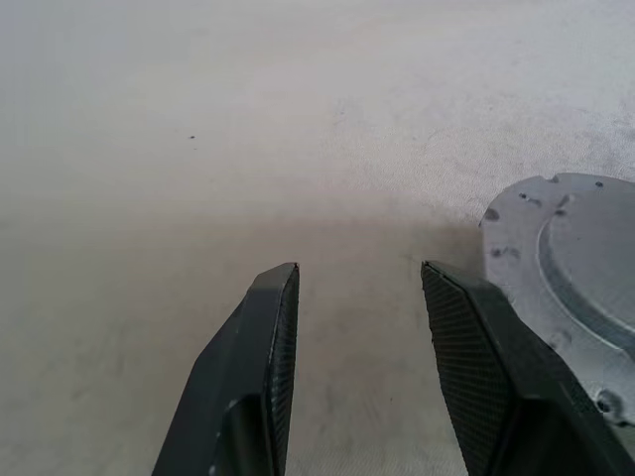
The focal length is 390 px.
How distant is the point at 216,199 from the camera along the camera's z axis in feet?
0.576

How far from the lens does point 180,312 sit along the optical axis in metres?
0.141

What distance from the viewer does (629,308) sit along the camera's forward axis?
0.308ft

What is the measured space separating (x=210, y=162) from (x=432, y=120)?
11.9 centimetres

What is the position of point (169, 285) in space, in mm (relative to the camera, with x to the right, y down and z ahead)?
(-56, 17, 148)

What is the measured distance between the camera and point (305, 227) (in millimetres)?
166

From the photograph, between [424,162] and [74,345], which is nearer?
[74,345]

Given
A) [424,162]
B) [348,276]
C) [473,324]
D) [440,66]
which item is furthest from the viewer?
[440,66]

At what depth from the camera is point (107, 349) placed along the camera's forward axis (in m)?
0.133

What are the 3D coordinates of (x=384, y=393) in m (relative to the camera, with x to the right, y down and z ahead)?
(0.021, 0.048, 0.123)

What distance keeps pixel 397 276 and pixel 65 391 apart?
120mm

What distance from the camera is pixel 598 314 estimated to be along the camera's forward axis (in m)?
0.096

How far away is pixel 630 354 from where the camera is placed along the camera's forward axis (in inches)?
3.68

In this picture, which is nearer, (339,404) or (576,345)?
(576,345)

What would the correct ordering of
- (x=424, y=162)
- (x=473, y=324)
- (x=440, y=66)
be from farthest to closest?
1. (x=440, y=66)
2. (x=424, y=162)
3. (x=473, y=324)

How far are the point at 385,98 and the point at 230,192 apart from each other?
0.109m

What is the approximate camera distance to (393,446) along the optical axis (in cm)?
11.4

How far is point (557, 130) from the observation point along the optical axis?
209mm

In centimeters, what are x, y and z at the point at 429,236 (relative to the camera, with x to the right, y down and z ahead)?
(4.7, -0.1, 16.3)

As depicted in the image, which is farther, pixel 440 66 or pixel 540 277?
pixel 440 66

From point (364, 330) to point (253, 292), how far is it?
0.208 feet

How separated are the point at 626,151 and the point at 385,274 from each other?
156mm

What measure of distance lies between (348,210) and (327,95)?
90mm
